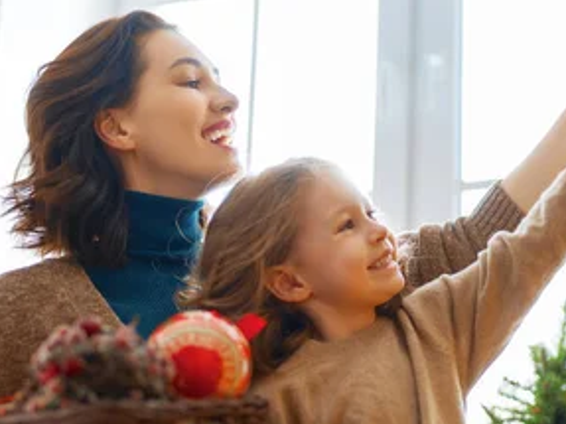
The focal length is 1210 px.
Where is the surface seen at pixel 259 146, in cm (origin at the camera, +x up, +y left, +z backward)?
(14, 5, -256)

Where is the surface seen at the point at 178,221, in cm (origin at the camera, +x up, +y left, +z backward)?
(-1, 14, -159)

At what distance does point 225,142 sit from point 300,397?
412mm

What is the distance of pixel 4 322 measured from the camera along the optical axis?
4.68 ft

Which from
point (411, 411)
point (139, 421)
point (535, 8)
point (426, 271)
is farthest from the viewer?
point (535, 8)

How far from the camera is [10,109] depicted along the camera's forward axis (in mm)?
2605

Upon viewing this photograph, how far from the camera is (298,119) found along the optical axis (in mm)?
2539

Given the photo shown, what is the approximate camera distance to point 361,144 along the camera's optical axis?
2.44 metres

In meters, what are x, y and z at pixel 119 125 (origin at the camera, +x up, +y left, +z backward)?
(0.11, 0.21, -1.59)

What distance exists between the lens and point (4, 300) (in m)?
1.45

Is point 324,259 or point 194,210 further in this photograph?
point 194,210

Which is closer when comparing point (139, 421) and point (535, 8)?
point (139, 421)

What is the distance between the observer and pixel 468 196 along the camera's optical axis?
90.5 inches

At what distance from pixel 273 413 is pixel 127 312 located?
1.04 ft

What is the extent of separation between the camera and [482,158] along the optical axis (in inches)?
91.1

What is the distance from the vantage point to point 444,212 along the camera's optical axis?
90.3 inches

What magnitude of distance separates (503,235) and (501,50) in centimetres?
112

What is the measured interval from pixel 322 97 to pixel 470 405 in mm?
712

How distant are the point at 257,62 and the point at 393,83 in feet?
1.16

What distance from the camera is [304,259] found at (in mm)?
1351

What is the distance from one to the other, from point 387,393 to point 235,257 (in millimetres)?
259

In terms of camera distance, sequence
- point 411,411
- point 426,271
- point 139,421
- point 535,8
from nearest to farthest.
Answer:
point 139,421 → point 411,411 → point 426,271 → point 535,8

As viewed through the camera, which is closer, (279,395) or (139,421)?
(139,421)
